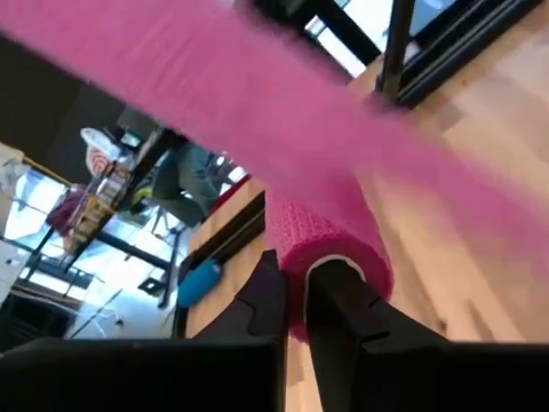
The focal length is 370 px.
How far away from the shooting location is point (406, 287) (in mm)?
380

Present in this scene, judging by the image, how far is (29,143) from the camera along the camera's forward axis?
3.642 m

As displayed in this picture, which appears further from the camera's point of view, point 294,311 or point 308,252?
point 308,252

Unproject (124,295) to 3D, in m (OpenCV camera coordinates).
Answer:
(-1.696, 1.011, 4.055)

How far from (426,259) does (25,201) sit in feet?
16.003

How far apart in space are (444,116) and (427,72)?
0.078 metres

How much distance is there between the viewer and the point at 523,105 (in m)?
0.374

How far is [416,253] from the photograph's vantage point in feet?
1.281

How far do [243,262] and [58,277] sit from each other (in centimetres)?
504.5

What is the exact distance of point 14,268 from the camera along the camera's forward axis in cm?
449.7

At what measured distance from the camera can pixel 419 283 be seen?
37.2 centimetres

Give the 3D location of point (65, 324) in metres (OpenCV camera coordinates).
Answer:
(-2.785, 1.579, 4.741)

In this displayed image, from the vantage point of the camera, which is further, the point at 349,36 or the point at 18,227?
the point at 18,227

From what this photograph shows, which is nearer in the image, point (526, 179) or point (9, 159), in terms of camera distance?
point (526, 179)

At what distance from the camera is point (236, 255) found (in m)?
0.680

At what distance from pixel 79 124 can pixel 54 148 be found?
442 millimetres

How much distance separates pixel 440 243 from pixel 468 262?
0.118 ft

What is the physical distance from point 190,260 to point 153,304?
2824 mm

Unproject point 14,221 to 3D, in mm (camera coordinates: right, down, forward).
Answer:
(-3177, 189, 4318)

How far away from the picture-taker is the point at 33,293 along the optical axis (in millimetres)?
4526

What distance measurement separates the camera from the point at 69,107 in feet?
11.181

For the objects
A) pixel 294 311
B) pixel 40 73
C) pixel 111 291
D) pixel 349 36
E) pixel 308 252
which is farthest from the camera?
pixel 111 291

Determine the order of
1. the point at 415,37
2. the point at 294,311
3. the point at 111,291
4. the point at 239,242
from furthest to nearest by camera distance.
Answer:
the point at 111,291
the point at 239,242
the point at 415,37
the point at 294,311
